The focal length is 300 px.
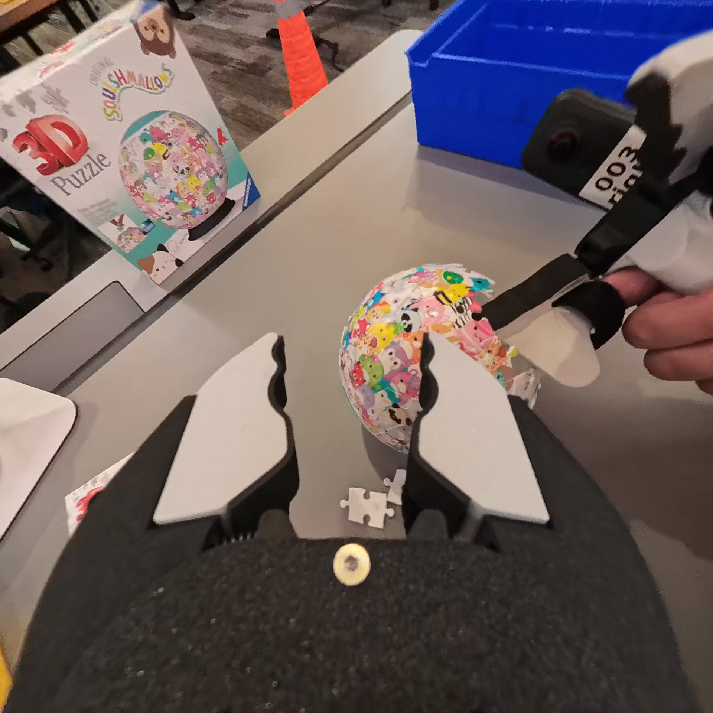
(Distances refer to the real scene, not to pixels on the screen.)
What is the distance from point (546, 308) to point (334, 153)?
16.70 inches

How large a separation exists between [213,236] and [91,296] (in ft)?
0.607

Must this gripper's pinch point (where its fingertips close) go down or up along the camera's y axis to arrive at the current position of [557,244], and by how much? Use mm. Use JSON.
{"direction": "up", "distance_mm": 106}

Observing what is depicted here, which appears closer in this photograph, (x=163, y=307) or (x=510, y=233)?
(x=510, y=233)

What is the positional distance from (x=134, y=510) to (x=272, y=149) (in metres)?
0.563

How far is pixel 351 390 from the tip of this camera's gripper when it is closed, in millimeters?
55

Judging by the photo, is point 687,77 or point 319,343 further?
point 319,343

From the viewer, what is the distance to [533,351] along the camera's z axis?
5.99 inches

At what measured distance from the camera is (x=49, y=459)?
309 mm

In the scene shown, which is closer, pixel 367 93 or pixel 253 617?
pixel 253 617

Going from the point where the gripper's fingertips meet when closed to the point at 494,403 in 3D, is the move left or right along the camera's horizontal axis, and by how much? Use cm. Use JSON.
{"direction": "right", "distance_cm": 4.1}

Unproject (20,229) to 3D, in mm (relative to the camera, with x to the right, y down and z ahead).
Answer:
(-1968, -742, 1751)

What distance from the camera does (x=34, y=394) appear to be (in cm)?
34.9

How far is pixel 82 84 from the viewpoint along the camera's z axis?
10.06 inches

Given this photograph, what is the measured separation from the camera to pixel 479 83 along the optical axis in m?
0.312

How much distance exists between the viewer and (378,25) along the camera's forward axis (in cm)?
208.6

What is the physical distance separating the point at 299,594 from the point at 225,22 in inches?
162.26

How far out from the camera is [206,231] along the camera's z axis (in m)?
0.403

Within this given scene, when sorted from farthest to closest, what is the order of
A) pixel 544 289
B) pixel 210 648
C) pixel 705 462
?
pixel 705 462 → pixel 544 289 → pixel 210 648

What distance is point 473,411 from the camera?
84 millimetres

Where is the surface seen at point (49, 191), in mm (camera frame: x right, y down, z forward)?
(-281, -151, 274)

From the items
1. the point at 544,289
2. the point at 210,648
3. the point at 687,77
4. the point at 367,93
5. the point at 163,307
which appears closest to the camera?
the point at 210,648

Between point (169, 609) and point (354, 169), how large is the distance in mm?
484

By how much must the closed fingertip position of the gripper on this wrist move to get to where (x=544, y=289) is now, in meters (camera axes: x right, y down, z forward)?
(0.098, -0.025, 0.011)

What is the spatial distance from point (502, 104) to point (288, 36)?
66.71 inches

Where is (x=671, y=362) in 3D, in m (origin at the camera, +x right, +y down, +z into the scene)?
(0.154, 0.003, 0.146)

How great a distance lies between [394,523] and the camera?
9.10 inches
